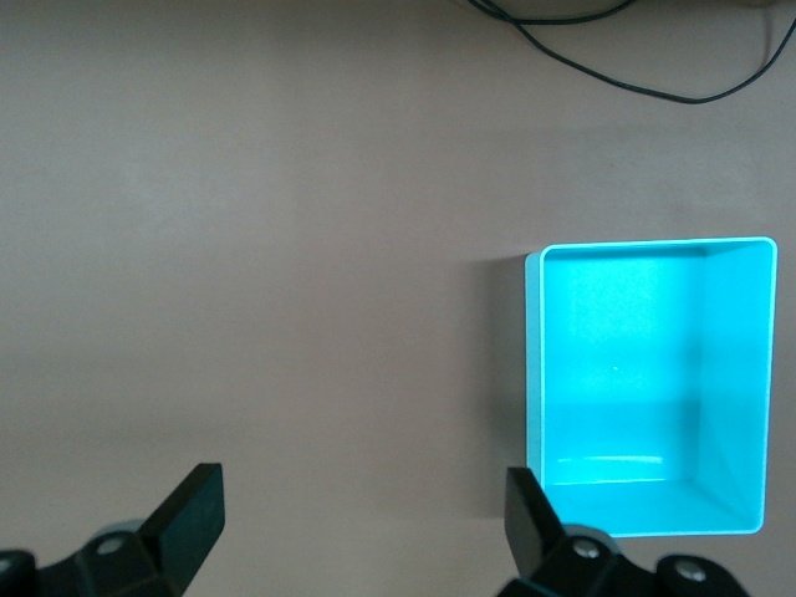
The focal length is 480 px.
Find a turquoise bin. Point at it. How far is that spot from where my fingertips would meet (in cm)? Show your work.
Where the fingertips would meet: at (369, 475), depth ≈ 16.4 cm
Turquoise bin: at (651, 332), depth ≈ 59.9 cm
Ahead = object depth - fingertip depth = 59.9 - 16.4 = 43.5 cm
Right of the fingertips ≈ 32.4 cm
Down from the fingertips ≈ -1.9 cm
Distance = √(ahead² + right² + down²) = √(43.5² + 32.4² + (-1.9)²) = 54.3 cm
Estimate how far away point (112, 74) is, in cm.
56.7
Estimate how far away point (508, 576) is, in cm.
63.9
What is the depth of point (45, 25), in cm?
56.1
